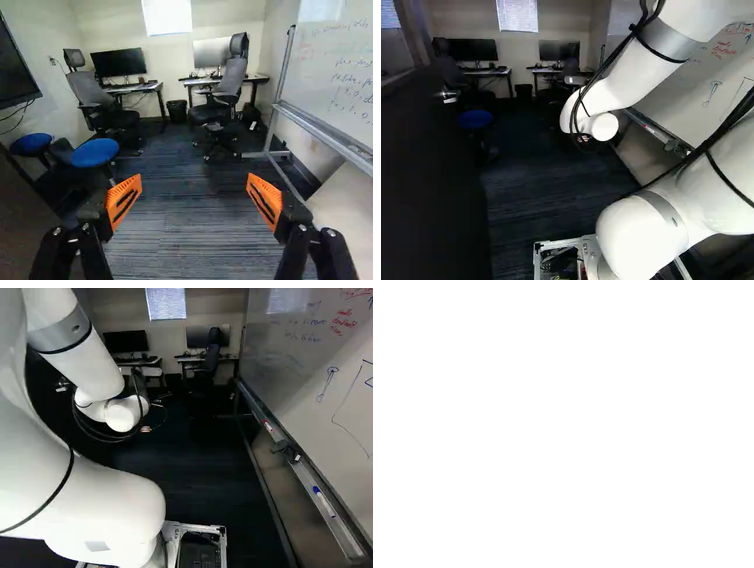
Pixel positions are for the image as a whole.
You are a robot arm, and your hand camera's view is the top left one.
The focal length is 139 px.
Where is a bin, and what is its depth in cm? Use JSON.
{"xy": [176, 110], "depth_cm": 252.5}
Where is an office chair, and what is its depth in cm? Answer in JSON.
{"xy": [93, 87], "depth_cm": 167.4}
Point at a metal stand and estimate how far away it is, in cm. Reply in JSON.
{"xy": [283, 78], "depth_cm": 114.9}
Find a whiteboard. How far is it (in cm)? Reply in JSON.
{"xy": [338, 70], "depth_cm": 68.3}
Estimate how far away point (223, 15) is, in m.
1.983
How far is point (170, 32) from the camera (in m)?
2.097
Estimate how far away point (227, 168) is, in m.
1.557
